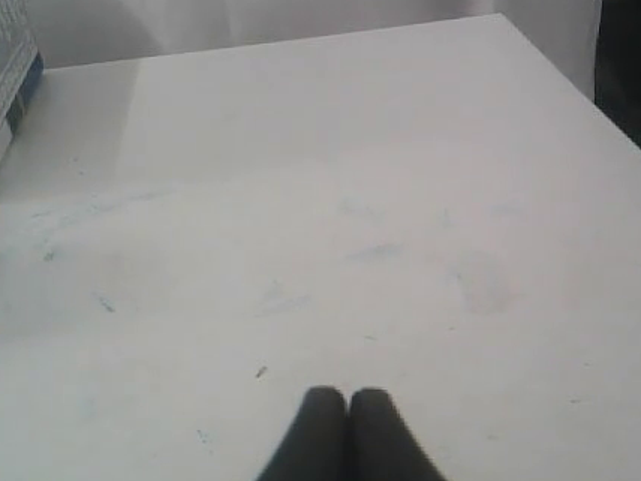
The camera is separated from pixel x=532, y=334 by 36.1 cm.
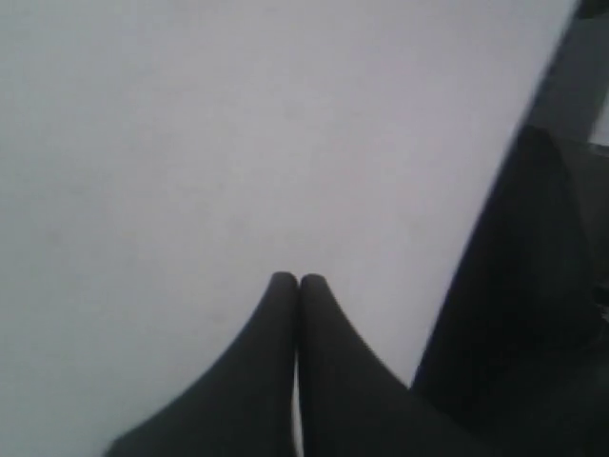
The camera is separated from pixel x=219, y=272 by 26.7 cm.
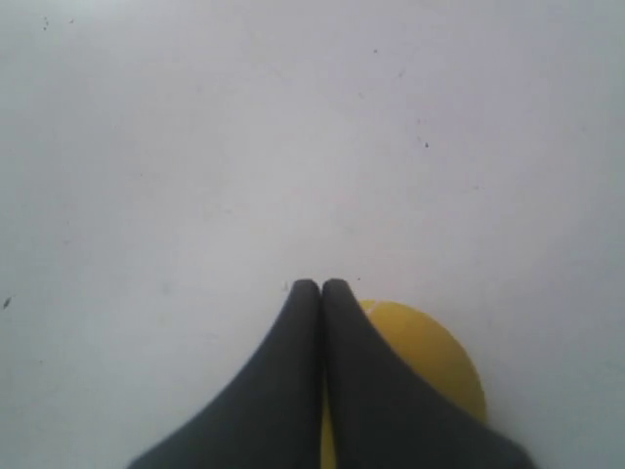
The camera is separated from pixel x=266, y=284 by 19.3 cm.
